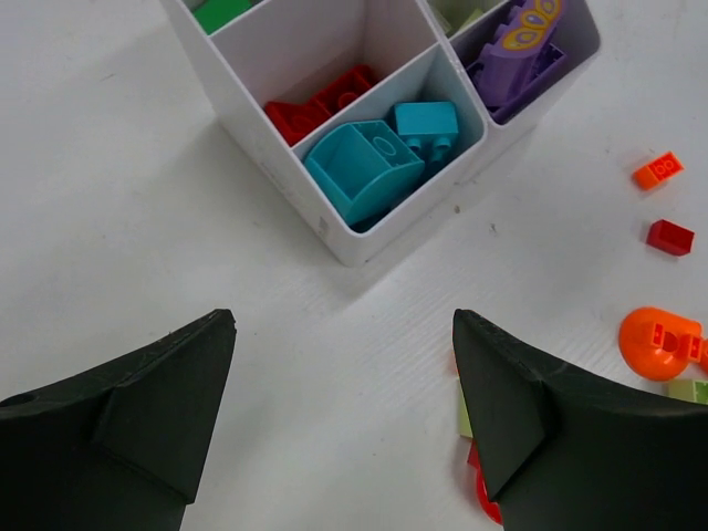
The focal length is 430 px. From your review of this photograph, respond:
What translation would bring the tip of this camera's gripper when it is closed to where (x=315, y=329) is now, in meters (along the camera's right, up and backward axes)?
(-0.019, -0.018, -0.113)

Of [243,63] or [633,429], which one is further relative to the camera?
[243,63]

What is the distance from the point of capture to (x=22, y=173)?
10.66 inches

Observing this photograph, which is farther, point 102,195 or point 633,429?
point 102,195

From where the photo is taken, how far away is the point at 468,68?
23.4cm

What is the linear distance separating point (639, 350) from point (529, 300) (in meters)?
0.074

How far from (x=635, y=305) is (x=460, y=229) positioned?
0.412 feet

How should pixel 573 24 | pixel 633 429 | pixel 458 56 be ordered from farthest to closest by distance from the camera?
pixel 573 24, pixel 458 56, pixel 633 429

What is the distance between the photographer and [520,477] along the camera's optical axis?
8.9cm

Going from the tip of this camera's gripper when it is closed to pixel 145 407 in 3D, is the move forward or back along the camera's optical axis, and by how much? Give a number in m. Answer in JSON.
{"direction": "back", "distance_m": 0.061}

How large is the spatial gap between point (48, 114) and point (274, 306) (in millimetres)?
199

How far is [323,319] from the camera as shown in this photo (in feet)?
0.866

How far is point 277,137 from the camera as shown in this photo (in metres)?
0.187

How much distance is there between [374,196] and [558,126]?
186mm

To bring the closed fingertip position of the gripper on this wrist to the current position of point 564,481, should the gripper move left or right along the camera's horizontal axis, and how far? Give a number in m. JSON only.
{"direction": "right", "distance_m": 0.040}

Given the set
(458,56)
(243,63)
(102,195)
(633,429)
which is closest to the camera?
(633,429)

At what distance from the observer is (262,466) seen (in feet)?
0.792

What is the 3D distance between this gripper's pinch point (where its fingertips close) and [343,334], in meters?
0.115

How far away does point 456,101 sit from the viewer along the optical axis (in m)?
0.225

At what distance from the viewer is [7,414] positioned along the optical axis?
0.063 metres

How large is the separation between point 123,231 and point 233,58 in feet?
0.450

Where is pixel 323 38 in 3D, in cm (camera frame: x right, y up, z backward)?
(-1.8, 12.2, -22.5)

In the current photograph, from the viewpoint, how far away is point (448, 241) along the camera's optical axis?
0.927 feet

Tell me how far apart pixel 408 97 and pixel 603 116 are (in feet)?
0.578

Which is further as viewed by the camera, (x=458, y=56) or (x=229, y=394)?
(x=229, y=394)

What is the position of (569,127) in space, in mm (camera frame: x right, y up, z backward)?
(154, 104, -311)

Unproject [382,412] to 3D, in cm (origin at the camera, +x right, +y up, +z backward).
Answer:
(1.5, -8.2, -25.4)
